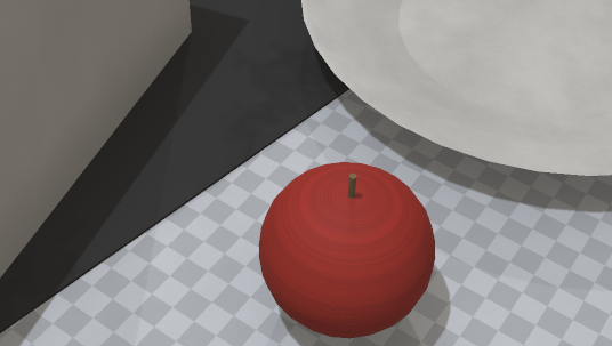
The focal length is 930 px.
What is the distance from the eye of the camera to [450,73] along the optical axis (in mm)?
451

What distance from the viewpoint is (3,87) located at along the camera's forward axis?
330mm

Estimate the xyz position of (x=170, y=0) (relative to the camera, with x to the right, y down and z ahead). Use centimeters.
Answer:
(-6.5, -8.2, 44.0)

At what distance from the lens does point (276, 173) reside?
41.1cm

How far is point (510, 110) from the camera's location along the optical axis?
1.424 feet

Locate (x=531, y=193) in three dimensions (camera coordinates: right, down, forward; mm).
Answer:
(99, 9, 406)

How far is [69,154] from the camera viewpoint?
39.0cm

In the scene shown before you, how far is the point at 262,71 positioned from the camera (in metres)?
0.46

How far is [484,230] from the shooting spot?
39.2 centimetres

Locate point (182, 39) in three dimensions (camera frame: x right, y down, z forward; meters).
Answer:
(-0.063, -0.067, 0.466)

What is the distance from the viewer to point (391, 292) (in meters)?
0.32

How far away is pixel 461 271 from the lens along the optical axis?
37.7 centimetres
